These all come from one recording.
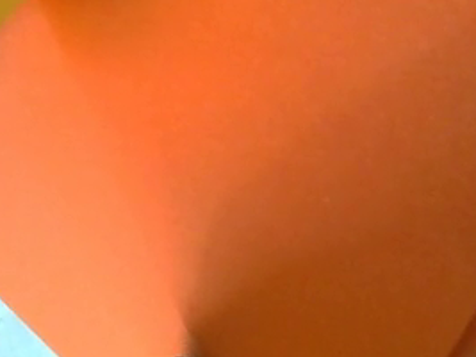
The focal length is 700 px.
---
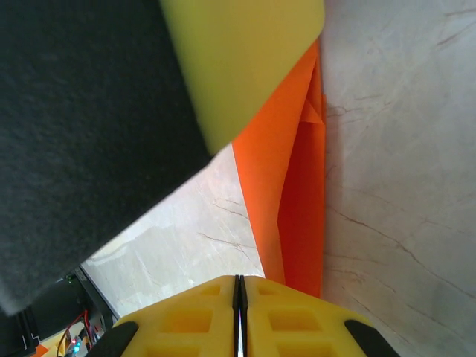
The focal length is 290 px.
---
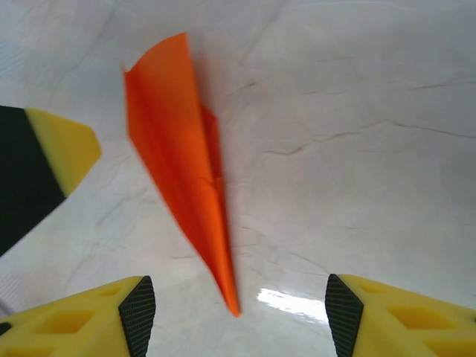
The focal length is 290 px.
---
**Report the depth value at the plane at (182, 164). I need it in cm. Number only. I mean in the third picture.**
20.7

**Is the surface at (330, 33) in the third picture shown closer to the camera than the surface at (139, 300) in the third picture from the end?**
no

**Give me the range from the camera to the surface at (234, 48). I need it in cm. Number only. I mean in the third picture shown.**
19.5

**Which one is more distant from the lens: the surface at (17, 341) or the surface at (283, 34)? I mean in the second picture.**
surface at (17, 341)

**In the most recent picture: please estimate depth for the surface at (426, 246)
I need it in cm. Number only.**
12.8

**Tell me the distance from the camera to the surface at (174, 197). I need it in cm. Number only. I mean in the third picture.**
20.6

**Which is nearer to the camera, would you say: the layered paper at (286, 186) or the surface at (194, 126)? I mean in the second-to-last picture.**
surface at (194, 126)

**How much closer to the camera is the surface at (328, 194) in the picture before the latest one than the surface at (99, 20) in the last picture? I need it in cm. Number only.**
22.2

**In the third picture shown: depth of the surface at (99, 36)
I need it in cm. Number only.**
30.6

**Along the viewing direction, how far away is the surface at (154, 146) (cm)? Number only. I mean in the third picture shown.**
21.0

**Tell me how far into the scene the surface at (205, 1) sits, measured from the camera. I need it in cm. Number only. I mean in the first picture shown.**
7.0

